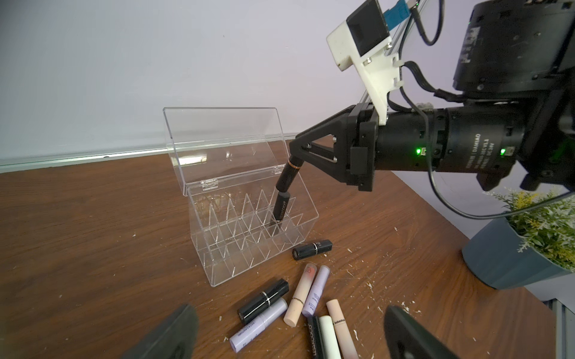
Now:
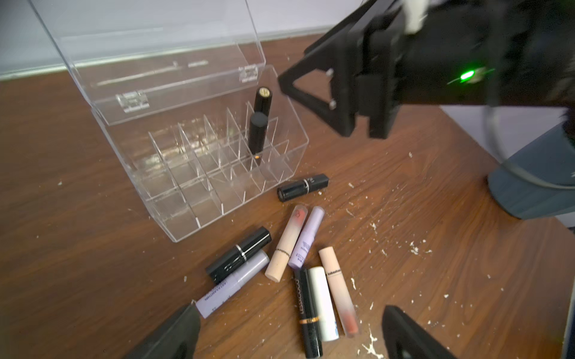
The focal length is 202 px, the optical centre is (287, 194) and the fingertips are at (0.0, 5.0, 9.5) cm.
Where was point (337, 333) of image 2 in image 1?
out of view
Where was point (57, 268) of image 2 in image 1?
[125, 301]
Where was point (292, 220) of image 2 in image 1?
[305, 275]
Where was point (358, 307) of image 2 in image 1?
[361, 357]
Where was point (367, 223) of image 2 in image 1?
[364, 282]
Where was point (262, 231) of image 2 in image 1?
[282, 281]
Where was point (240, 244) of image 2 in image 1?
[265, 291]
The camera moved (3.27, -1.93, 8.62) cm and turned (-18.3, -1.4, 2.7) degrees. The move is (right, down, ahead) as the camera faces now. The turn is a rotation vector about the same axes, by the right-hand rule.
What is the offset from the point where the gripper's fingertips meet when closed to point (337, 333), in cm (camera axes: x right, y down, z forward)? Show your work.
Match in image 1: out of view, so can't triangulate
Depth: about 21.5 cm
Right of the camera: about 5.2 cm
Down from the camera: about 13.8 cm
Offset = (right, down, depth) - fingertips = (5.2, 13.8, 21.5) - (0.0, 5.0, 9.5) = (5.2, 8.8, 12.0) cm
If I closed now, would that point be between the fingertips? no
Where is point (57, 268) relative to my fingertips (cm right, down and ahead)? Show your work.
Match in image 1: (125, 301)
Lens distortion: small
With the camera's turn undone = (125, 301) rotated by (18.3, 1.4, -2.7) degrees = (153, 233)
Disparity in x = 153 - 57 = 96 px
Pixels from centre = 153 - 287 = -134 px
Depth = (focal length * move right - pixels from centre * move ahead) / disparity = (202 * 3.27 - (-134) * 8.62) / 96 = (660.54 - (-1155.08)) / 96 = 1815.62 / 96 = 18.9 cm
Right of the camera: about -21.7 cm
Down from the camera: about 6.4 cm
Offset = (right, down, depth) - fingertips = (-21.7, 6.4, 18.9) - (0.0, 5.0, 9.5) = (-21.7, 1.4, 9.4) cm
If I closed now, would that point be between the fingertips? no
